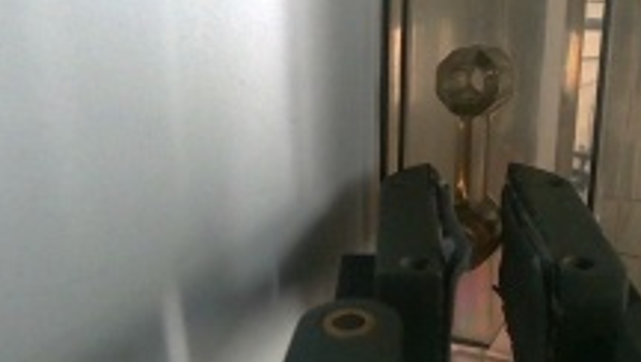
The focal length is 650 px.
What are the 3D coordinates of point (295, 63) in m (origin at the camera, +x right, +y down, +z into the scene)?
(-0.003, -0.018, 0.100)

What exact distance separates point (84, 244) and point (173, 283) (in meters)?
0.015

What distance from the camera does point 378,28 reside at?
10.2 cm

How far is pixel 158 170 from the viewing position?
0.263 ft

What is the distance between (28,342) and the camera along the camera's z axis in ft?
0.227

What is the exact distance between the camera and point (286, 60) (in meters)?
0.098

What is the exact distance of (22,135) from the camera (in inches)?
2.57

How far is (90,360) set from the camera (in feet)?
0.243

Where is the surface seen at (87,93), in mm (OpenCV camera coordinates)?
(-24, -9, 70)

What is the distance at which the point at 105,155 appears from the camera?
73mm

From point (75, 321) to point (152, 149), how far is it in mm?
21

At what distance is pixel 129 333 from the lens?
0.264ft

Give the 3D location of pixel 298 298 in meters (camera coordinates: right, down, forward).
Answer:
(-0.003, 0.017, 0.093)

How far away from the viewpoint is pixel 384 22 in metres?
0.103

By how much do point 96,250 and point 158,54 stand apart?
23mm

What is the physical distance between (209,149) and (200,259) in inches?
0.58
